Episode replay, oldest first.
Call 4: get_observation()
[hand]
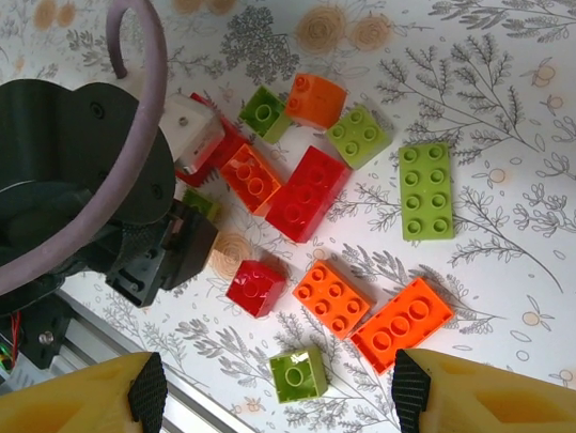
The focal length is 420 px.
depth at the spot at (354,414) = 0.291 m.
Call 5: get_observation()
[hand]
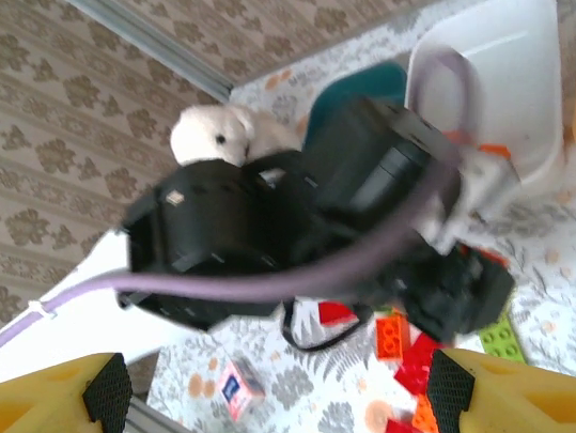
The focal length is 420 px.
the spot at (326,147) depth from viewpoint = 0.208 m.
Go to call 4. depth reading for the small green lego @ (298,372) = 0.291 m.
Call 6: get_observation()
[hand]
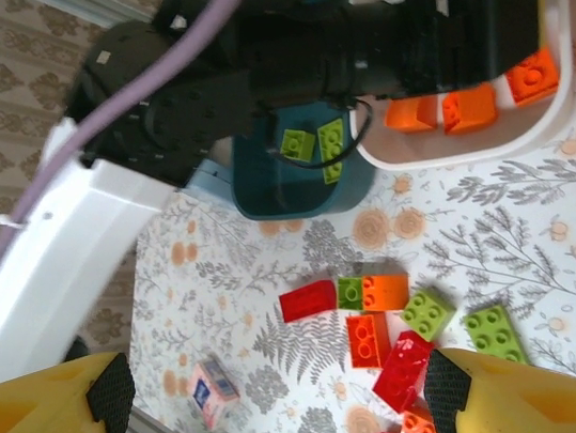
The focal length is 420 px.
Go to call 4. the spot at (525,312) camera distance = 0.255 m.
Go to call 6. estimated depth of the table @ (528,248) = 0.323 m.
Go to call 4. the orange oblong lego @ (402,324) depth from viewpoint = 0.275 m.
